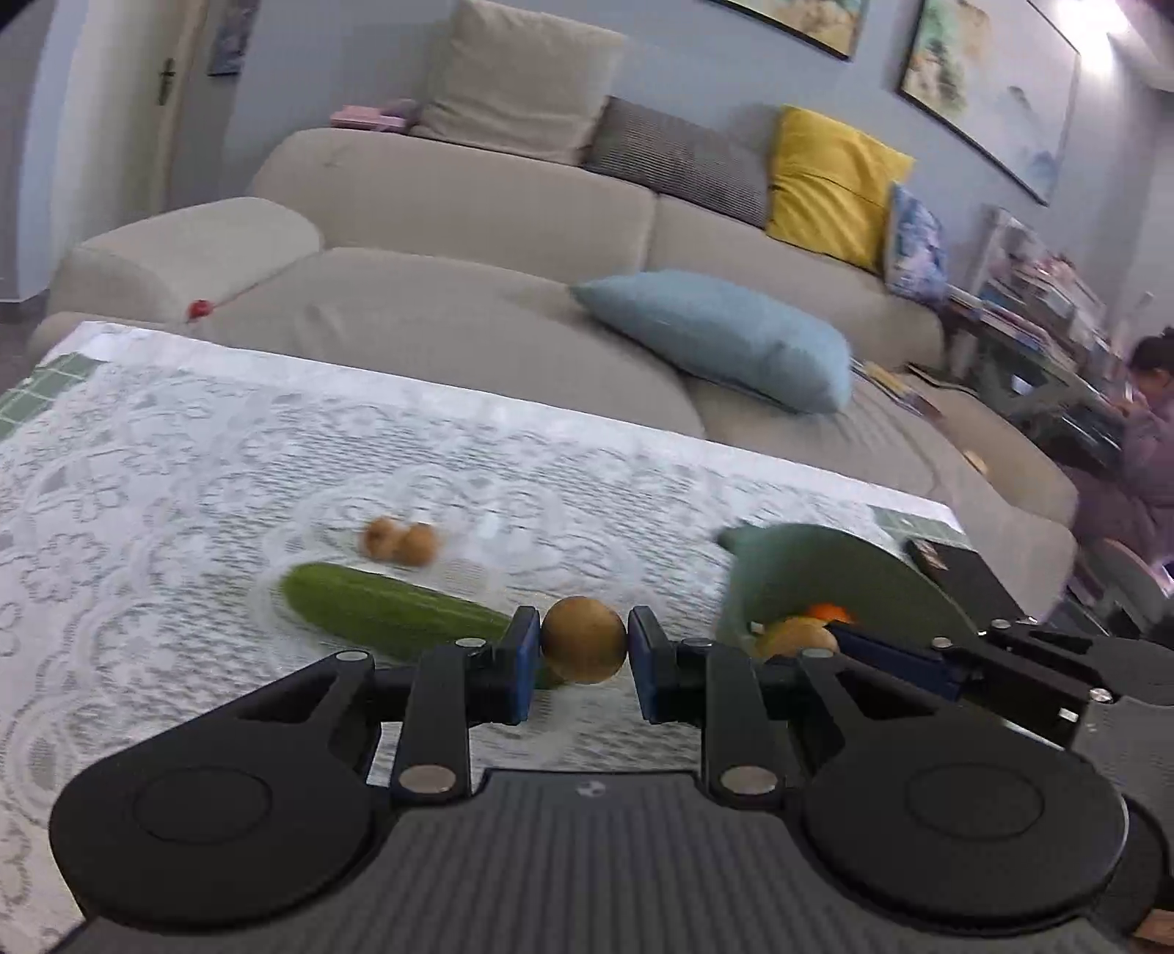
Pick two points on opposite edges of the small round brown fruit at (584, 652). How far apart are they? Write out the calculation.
Real span ≈ 2.5 cm
Edges: (584, 596), (584, 684)
Apparent span = 684 − 596 = 88 px
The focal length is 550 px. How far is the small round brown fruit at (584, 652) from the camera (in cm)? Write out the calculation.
Depth = focal length × real span / apparent span = 550 × 2.5 / 88 = 15.6 cm
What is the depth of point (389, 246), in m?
1.097
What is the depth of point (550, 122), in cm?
110.4
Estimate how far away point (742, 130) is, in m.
1.220
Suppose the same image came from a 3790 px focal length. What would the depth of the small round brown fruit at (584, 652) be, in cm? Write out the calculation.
Depth = focal length × real span / apparent span = 3790 × 2.5 / 88 = 107.7 cm
